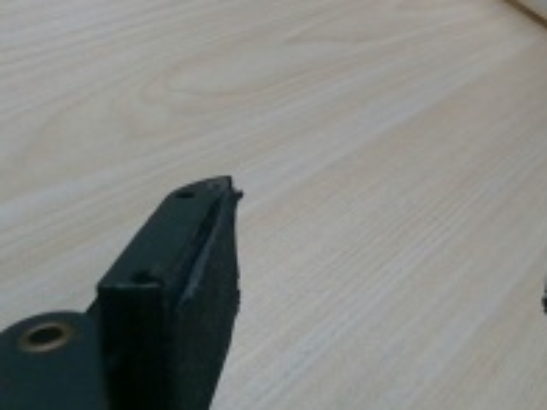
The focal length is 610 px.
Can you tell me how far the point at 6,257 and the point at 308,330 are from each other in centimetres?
9.0

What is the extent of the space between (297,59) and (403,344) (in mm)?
150

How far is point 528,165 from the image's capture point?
0.261m

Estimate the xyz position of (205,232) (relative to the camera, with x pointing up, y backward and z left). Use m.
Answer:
(-0.004, -0.086, 0.009)

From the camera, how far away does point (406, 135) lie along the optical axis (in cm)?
25.9

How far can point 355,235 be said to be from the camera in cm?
21.5

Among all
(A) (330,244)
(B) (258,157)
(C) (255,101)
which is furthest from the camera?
(C) (255,101)

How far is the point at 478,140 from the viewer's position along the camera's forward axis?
267 millimetres

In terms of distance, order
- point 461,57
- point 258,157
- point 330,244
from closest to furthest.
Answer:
point 330,244
point 258,157
point 461,57

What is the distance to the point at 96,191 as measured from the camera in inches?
8.23

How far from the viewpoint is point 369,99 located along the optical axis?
27.2 cm

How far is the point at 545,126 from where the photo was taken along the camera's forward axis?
28.4 cm

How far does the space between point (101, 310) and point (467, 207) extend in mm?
189

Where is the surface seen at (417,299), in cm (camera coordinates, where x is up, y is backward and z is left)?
(-3.2, -20.1, -4.8)

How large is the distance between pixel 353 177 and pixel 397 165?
2.3 cm

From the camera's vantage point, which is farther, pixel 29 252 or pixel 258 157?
pixel 258 157

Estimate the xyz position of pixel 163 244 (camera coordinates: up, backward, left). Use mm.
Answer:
(-5, -80, 14)

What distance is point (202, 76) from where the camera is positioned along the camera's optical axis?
26.2 centimetres

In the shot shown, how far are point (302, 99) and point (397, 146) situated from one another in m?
0.046

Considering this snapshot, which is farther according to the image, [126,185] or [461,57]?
[461,57]

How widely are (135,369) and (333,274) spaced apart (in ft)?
0.440

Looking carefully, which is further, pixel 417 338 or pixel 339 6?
pixel 339 6

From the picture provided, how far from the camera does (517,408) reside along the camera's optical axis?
178 millimetres
